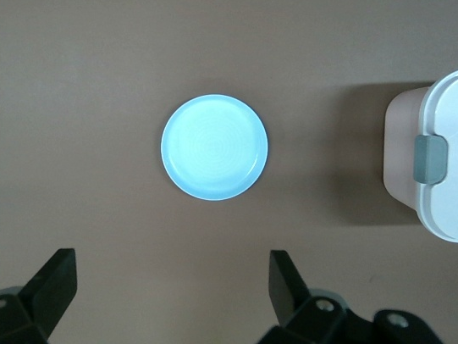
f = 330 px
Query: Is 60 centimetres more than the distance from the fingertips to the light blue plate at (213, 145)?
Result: Yes
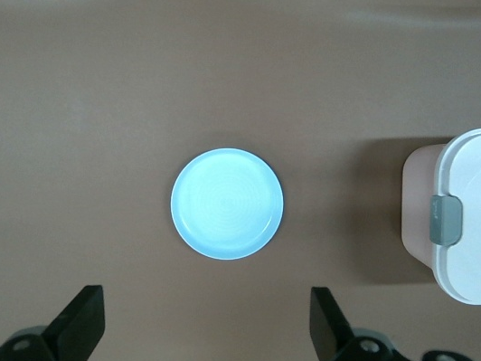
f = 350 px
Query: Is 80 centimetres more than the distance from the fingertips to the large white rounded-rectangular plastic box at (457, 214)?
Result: Yes
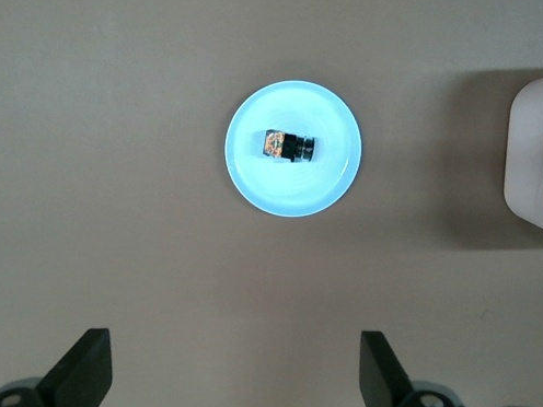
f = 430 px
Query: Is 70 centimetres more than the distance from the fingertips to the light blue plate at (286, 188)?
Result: Yes
